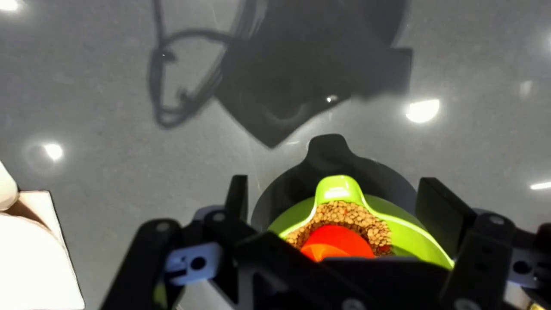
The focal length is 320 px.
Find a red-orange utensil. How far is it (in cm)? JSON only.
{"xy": [342, 238], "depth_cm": 30.7}
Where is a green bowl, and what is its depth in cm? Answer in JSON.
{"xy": [407, 237], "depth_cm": 31.6}
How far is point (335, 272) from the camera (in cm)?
8.1
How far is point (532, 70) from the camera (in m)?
0.288
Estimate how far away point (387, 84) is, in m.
0.299
